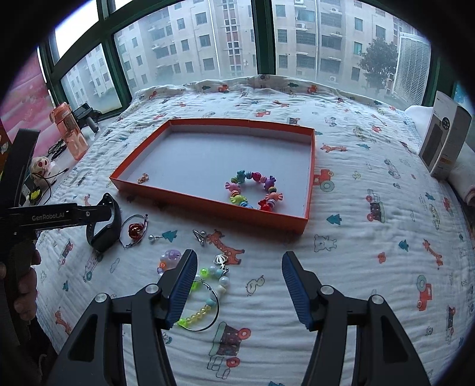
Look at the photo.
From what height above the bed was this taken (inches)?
6.8
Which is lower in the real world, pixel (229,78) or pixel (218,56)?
pixel (229,78)
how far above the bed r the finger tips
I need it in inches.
2.0
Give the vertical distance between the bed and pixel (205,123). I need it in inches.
0.7
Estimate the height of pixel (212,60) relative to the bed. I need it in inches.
4.6
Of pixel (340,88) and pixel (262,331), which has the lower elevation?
pixel (262,331)
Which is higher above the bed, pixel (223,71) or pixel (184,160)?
pixel (223,71)
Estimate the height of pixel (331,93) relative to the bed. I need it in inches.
0.7
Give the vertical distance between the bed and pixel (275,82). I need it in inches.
1.5
